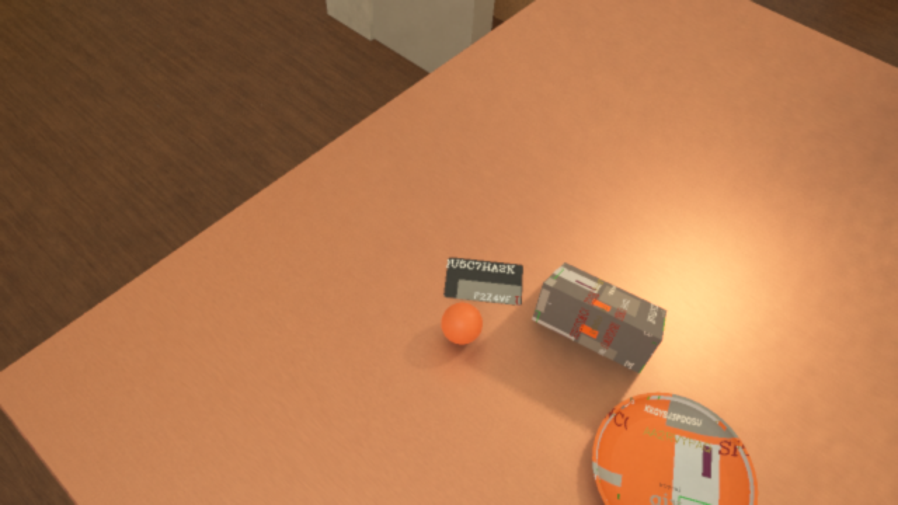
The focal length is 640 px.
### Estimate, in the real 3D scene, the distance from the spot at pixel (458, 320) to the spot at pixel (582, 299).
5 inches

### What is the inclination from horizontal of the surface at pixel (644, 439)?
0 deg

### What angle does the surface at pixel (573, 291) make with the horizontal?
38 deg

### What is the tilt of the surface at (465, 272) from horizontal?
0 deg

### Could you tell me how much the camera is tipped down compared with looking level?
55 deg

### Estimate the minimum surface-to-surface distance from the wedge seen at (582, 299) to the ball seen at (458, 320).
2 inches

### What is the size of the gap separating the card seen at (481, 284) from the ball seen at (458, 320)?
1 inch

